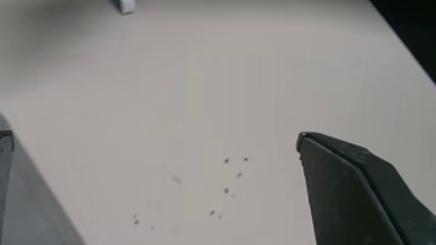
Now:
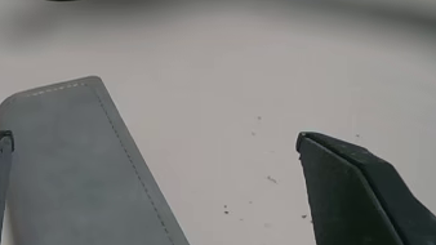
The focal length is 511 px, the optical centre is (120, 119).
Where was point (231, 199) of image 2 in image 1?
[140, 207]
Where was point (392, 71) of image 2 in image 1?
[280, 53]
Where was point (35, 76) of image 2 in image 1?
out of view
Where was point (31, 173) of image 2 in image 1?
out of view
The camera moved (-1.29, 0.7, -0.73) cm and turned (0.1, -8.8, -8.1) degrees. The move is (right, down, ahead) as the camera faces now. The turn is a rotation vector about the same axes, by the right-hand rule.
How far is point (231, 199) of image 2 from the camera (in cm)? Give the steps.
Match in image 1: (140, 207)
Lens distortion: small
With the camera's turn undone = (140, 207) rotated by (-0.1, 8.8, 8.1) degrees = (206, 217)
Shift in x = 206 - 231 = -25 px
Pixels from centre = 206 - 120 = 86 px
Depth = (focal length * move right - pixels from centre * move ahead) / shift = (511 * (-1.29) - 86 * (-0.73)) / (-25) = (-659.19 - (-62.78)) / (-25) = -596.41 / (-25) = 23.9 cm
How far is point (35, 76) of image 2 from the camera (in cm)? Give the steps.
Match in image 1: out of view, so can't triangulate
Depth by eye ~ 33.1 cm
